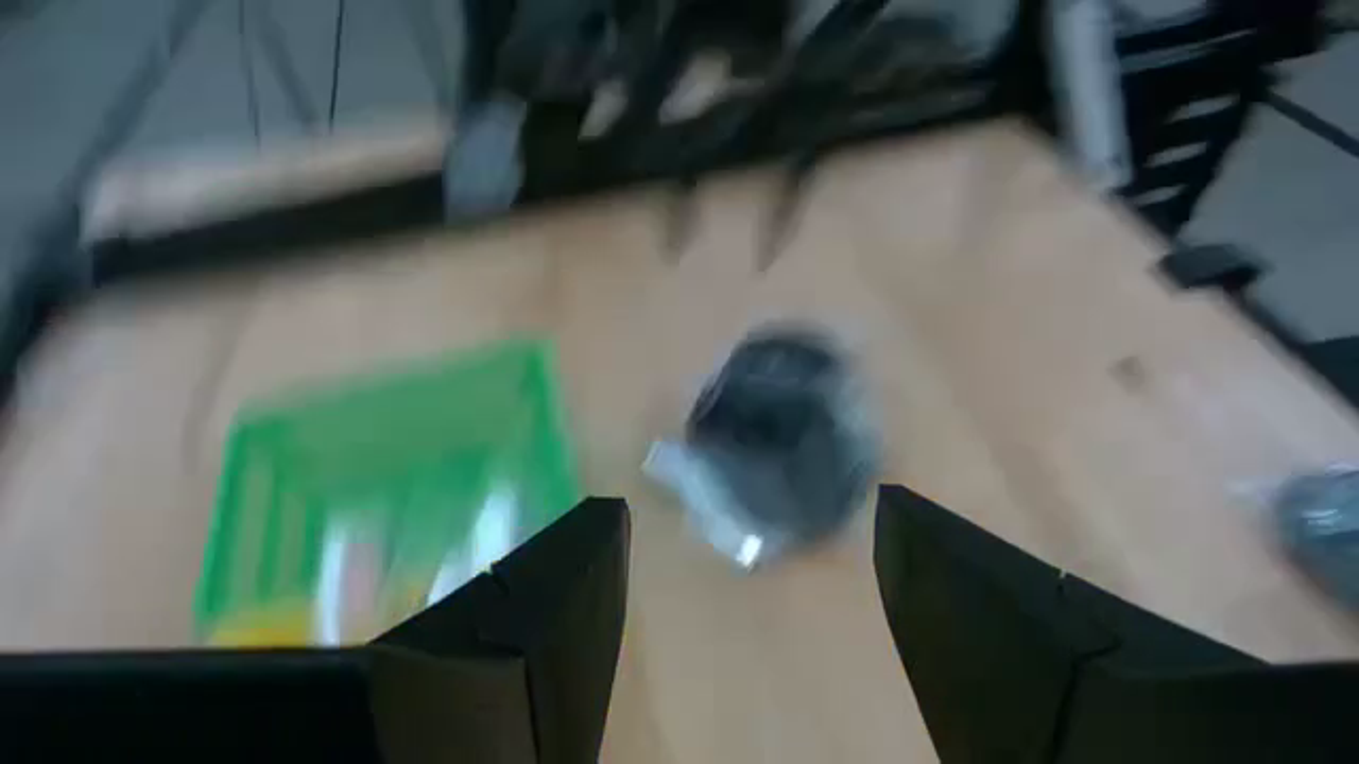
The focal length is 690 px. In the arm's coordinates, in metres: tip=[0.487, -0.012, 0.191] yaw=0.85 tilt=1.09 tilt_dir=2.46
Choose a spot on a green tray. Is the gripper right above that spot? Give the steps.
Green tray: pixel (398, 470)
Where the gripper would land: below the picture
Error right in the picture ≈ -0.172 m
Error up in the picture ≈ 0.147 m
Picture right, in the arm's axes = (cos(yaw), sin(yaw)) = (cos(0.85), sin(0.85)) = (0.660, 0.751)
Picture up, in the arm's axes = (-sin(yaw), cos(yaw)) = (-0.751, 0.660)
Move = error right × picture right + error up × picture up = -0.172 × (0.660, 0.751) + 0.147 × (-0.751, 0.660) = (-0.224, -0.032) m
Target = tip + move = (0.487, -0.012) + (-0.224, -0.032) = (0.263, -0.044) m
Distance to move = √((-0.224)² + (-0.032)²) = 0.226 m
Lined up (within 0.02 m)? 0.226 ≥ 0.02, so no
